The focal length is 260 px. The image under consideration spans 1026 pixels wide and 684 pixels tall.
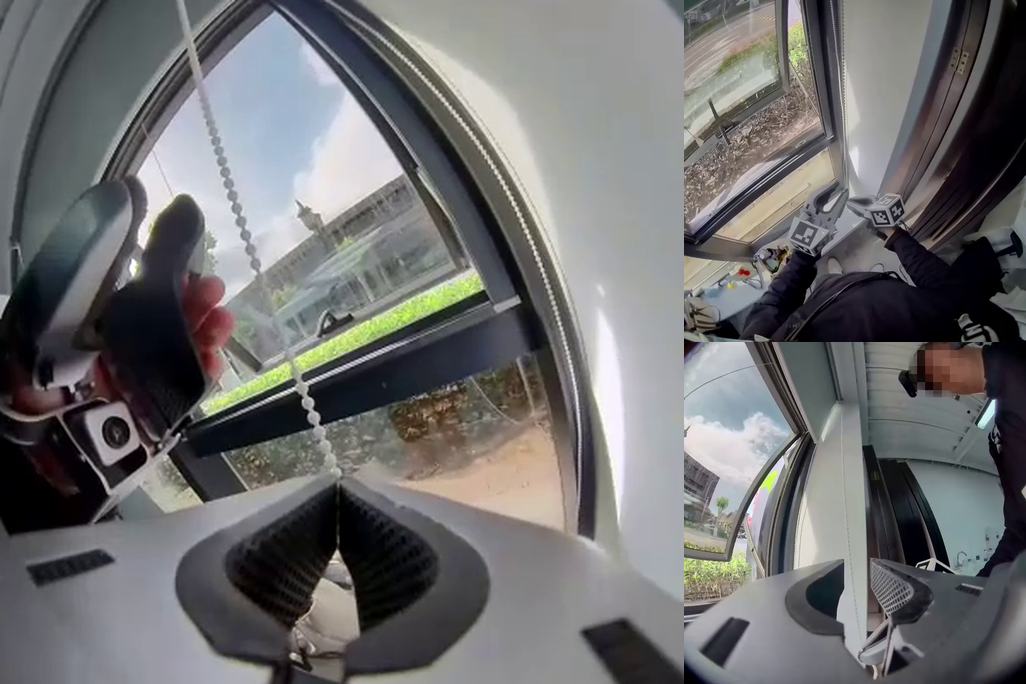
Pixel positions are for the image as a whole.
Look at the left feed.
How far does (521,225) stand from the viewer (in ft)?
0.756

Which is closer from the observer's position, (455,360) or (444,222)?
(455,360)

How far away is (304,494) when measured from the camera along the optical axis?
3.40 inches

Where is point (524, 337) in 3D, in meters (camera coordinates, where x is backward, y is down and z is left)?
(-0.297, -0.009, -0.239)

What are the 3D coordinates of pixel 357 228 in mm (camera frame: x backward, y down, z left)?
(-625, -285, -39)

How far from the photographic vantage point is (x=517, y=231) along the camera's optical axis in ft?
0.773

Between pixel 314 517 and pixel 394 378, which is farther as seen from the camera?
pixel 394 378

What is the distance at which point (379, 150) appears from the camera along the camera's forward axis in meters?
0.506

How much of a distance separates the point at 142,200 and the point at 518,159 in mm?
279

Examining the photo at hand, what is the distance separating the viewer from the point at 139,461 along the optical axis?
121 mm

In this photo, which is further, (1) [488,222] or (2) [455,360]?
(2) [455,360]

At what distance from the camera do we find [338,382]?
410 millimetres

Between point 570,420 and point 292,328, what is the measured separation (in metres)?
0.749

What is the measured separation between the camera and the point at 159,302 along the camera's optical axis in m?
0.115

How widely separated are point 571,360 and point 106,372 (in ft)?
1.416

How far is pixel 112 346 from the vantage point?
0.112 metres

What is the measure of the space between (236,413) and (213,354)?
1.476 ft
